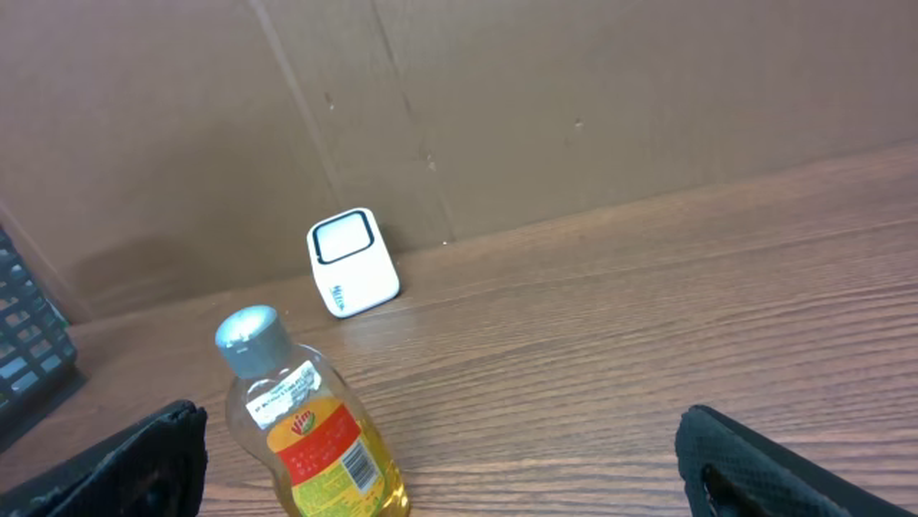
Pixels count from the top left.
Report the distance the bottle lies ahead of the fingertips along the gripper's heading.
10.0 centimeters
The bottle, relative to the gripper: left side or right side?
left
